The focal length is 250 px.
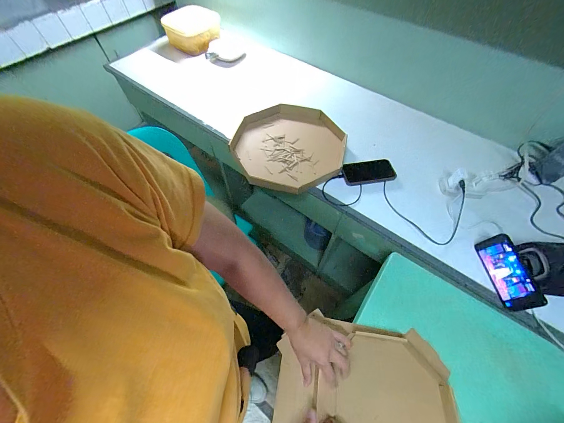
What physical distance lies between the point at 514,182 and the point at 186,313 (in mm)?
966

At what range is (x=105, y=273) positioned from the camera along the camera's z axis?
0.153 m

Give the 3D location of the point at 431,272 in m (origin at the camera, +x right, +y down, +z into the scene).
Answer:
(0.383, 0.156, 0.635)

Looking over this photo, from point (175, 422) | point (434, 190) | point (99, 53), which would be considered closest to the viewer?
point (175, 422)

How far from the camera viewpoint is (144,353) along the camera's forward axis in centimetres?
17.0

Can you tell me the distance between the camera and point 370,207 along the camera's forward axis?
27.80 inches

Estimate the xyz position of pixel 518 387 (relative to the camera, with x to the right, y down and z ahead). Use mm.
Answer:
(486, 363, 509)

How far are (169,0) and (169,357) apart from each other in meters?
2.182

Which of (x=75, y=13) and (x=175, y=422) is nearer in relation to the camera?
(x=175, y=422)

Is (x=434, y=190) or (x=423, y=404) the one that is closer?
(x=423, y=404)

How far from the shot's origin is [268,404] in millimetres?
1031

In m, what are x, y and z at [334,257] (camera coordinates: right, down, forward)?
(0.262, 0.228, 1.232)

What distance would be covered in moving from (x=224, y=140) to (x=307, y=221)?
0.546 metres

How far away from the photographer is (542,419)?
477 mm

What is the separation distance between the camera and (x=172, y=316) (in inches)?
7.32

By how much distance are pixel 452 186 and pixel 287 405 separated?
27.85 inches

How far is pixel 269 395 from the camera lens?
104.5cm

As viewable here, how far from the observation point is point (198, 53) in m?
1.246

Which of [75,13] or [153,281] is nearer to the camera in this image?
[153,281]

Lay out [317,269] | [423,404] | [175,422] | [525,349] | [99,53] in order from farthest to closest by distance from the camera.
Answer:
[99,53]
[317,269]
[525,349]
[423,404]
[175,422]

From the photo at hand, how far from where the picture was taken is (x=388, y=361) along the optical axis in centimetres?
53.0

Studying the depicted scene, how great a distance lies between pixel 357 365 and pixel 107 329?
1.736ft

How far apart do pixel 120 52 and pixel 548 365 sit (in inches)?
93.24
